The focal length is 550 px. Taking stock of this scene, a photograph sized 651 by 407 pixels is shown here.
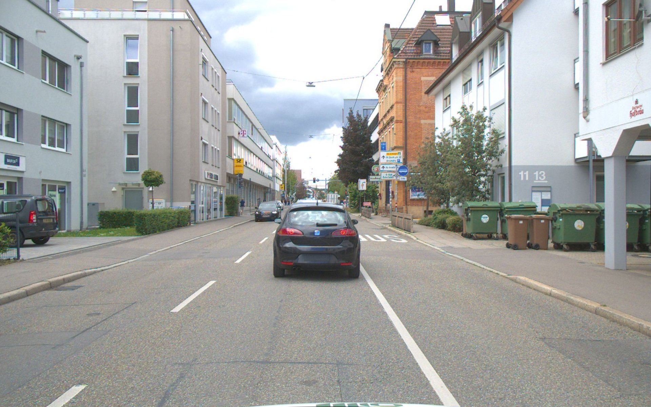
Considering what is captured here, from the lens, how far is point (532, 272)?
1153cm

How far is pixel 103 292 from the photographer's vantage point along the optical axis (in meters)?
9.74

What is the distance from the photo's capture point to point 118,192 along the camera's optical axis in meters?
32.8

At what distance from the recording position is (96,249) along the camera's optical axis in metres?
16.8

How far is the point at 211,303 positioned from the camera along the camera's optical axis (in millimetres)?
8161

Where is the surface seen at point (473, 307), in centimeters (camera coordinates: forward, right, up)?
(802, 209, -150)

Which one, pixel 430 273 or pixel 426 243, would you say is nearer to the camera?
pixel 430 273

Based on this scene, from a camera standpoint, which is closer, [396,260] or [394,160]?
[396,260]

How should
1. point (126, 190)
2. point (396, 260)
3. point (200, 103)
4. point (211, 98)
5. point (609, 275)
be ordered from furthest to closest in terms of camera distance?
point (211, 98) → point (200, 103) → point (126, 190) → point (396, 260) → point (609, 275)

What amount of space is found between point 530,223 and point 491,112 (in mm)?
9129

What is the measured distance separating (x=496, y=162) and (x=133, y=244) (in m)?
15.4

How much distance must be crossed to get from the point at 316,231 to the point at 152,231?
15872 millimetres

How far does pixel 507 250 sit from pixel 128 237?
1431 centimetres

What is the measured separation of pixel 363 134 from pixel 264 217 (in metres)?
32.0

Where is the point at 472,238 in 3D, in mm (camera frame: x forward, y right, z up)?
(21648, 5587, -1443)

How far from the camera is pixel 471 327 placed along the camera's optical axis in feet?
22.5

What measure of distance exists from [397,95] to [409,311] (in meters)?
35.4

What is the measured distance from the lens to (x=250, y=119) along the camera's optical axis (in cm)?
7531

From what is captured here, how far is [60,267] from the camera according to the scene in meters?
12.6

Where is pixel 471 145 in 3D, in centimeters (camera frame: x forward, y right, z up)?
(2287, 588, 218)

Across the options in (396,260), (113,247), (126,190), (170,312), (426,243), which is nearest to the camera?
(170,312)

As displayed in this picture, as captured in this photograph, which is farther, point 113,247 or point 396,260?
point 113,247

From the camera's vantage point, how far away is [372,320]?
6.96m
